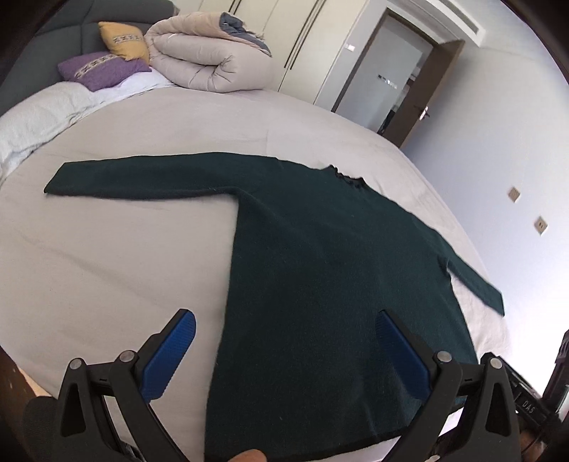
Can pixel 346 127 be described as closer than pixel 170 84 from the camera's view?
No

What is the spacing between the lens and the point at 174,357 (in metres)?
0.08

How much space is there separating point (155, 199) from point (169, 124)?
0.34 meters

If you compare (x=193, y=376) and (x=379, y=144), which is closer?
(x=193, y=376)

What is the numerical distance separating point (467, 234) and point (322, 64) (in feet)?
6.94

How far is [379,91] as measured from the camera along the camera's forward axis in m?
2.64

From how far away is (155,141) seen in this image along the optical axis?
1.260 feet

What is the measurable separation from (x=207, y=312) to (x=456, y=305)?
0.48 m

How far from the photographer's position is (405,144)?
6.391 feet

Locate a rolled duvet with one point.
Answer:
[209,53]

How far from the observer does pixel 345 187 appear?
505 millimetres

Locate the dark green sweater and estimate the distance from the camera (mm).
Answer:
(320, 284), 271 mm

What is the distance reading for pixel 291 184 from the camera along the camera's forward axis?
414 millimetres

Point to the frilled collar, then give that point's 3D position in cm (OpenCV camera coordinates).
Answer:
[350,180], at (17.7, -17.3, 54.5)

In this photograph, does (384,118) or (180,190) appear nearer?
(180,190)

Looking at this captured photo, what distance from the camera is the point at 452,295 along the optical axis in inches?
14.41

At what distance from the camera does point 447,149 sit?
1.48 metres

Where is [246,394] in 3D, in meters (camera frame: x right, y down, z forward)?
(-0.033, 0.132, 0.156)

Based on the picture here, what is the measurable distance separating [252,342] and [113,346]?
141mm

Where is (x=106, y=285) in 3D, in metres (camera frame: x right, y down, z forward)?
(-0.192, 0.044, 0.173)

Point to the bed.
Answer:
(106, 256)
